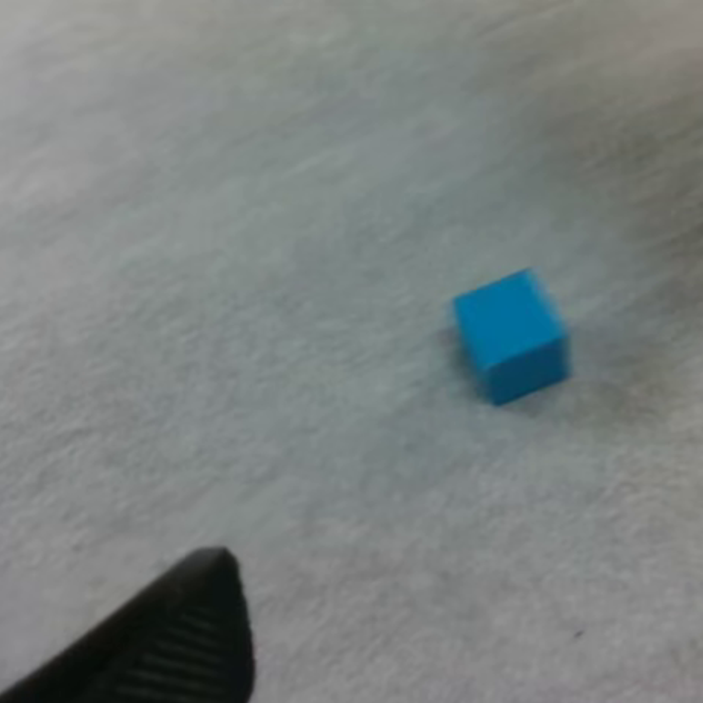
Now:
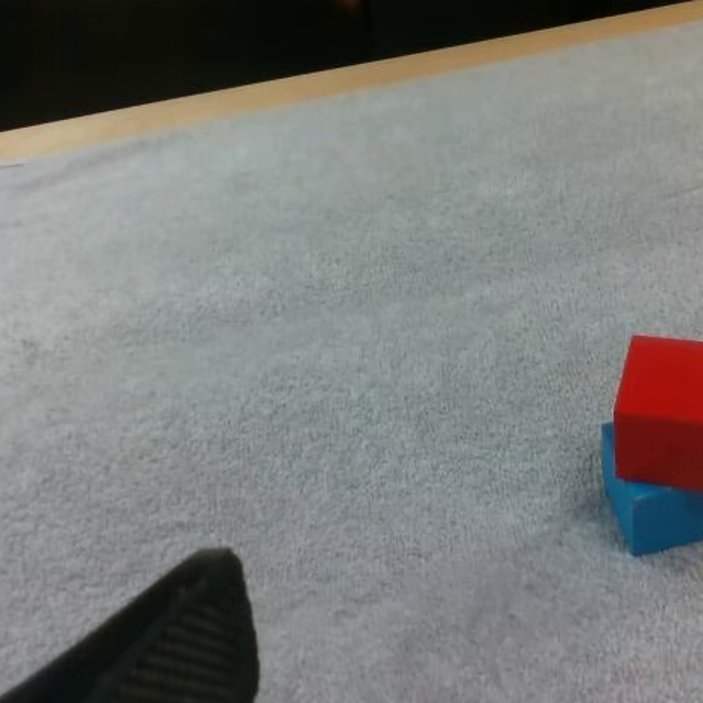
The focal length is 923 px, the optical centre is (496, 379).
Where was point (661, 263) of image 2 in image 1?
[492, 108]
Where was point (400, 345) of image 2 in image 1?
[251, 223]
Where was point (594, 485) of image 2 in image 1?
[453, 345]
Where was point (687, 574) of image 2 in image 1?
[541, 417]
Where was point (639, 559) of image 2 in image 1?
[500, 408]
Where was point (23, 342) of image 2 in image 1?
out of view
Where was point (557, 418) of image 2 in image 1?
[413, 284]
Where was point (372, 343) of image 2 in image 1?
[223, 224]
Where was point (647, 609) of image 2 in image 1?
[509, 452]
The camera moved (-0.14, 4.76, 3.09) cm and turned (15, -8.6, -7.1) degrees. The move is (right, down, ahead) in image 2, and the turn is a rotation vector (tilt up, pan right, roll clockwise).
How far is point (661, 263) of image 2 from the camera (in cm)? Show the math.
Same point in image 1: (492, 108)
Lens distortion: small
Corrected for the turn = (492, 108) rotated by (-15, 8.6, 7.1) degrees = (647, 365)
Disparity in y = 365 - 263 = 102 px
Pixels from centre = 365 - 379 = -14 px
Depth = (focal length · move down - pixels from centre · move ahead) / disparity = (923 · 4.76 - (-14) · 3.09) / 102 = (4393.48 - (-43.26)) / 102 = 4436.74 / 102 = 43.5 cm
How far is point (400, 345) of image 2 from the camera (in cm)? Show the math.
Same point in image 1: (251, 223)
Lens distortion: small
Corrected for the turn = (251, 223) rotated by (-15, 8.6, 7.1) degrees = (403, 448)
Disparity in y = 448 - 345 = 103 px
Pixels from centre = 448 - 379 = 69 px
Depth = (focal length · move down - pixels from centre · move ahead) / disparity = (923 · 4.76 - 69 · 3.09) / 103 = (4393.48 - 213.21) / 103 = 4180.27 / 103 = 40.6 cm
